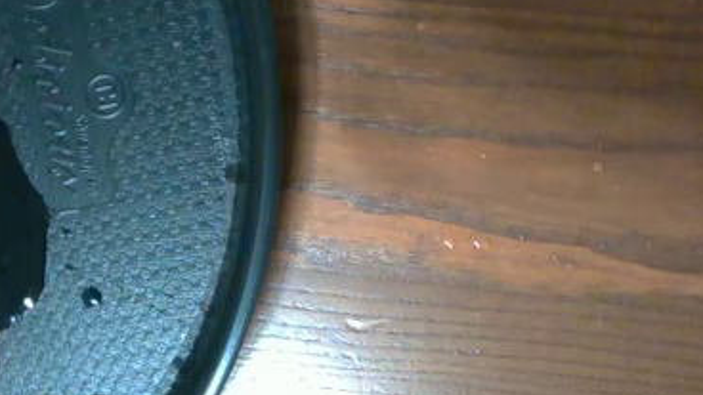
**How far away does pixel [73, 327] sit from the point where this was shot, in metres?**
about 0.207 m

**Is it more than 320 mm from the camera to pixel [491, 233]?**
no

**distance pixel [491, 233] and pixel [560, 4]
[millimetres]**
about 73 mm

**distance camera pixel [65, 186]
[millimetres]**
about 204 mm

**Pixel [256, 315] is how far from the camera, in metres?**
about 0.206 m

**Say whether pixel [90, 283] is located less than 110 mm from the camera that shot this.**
no

